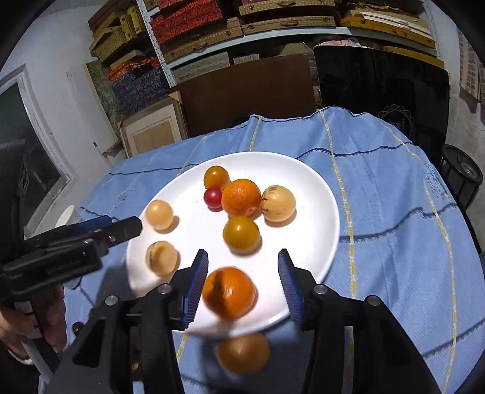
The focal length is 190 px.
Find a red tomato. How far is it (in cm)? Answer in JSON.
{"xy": [212, 196], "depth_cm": 24.3}
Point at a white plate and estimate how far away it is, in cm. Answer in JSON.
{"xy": [310, 238], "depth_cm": 18.3}
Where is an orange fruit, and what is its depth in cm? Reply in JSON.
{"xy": [228, 292], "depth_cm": 13.1}
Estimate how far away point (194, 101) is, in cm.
104.5
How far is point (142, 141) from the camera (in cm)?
123.2
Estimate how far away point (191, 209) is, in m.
0.270
